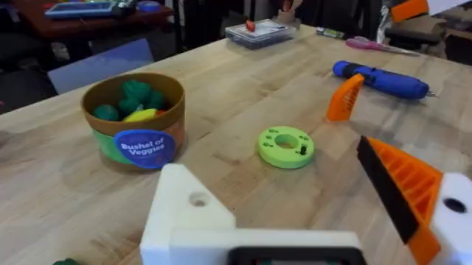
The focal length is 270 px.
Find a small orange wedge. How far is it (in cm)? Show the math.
Position in the image: (345, 97)
Edge pixels: (335, 120), (353, 75)
Span in the image = √((353 − 335)² + (120 − 75)²) = 48 px
Actual span ≈ 8.7 cm
Distance = focal length × actual span ÷ span in the image = 270 × 8.7 ÷ 48 = 48.9 cm
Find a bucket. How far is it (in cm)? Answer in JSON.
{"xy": [133, 140], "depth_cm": 33.4}
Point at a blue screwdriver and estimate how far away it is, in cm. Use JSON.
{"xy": [380, 79], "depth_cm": 59.7}
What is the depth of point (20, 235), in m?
0.303
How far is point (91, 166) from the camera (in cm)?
39.2
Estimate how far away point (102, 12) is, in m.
1.296
